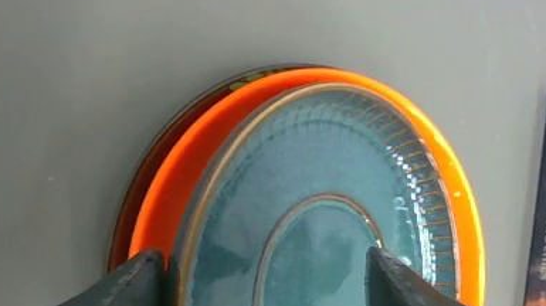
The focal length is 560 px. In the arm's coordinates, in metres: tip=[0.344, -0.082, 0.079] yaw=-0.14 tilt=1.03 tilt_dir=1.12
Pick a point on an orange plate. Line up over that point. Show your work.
Orange plate: pixel (185, 166)
Where the gripper would land: (233, 261)
Offset right in the image ≈ -0.013 m
Offset up in the image ≈ 0.029 m
Image right, in the arm's axes = (cos(yaw), sin(yaw)) = (cos(-0.14), sin(-0.14)) = (0.990, -0.140)
Image up, in the arm's axes = (-sin(yaw), cos(yaw)) = (0.140, 0.990)
Move = offset right · image right + offset up · image up = -0.013 · (0.990, -0.140) + 0.029 · (0.140, 0.990) = (-0.009, 0.031) m
Target = tip + move = (0.344, -0.082) + (-0.009, 0.031) = (0.335, -0.051) m
Length of the move = √((-0.009)² + 0.031²) = 0.032 m
Lined up before moving (within 0.02 m)? 0.032 ≥ 0.02, so no
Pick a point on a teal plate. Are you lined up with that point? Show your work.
Teal plate: pixel (326, 176)
Where the gripper would land: (233, 261)
Offset right in the image ≈ 0.036 m
Offset up in the image ≈ 0.028 m
Image right, in the arm's axes = (cos(yaw), sin(yaw)) = (cos(-0.14), sin(-0.14)) = (0.990, -0.140)
Image up, in the arm's axes = (-sin(yaw), cos(yaw)) = (0.140, 0.990)
Move = offset right · image right + offset up · image up = 0.036 · (0.990, -0.140) + 0.028 · (0.140, 0.990) = (0.040, 0.023) m
Target = tip + move = (0.344, -0.082) + (0.040, 0.023) = (0.384, -0.059) m
Length of the move = √(0.040² + 0.023²) = 0.046 m
Lined up (within 0.02 m)? 0.046 ≥ 0.02, so no
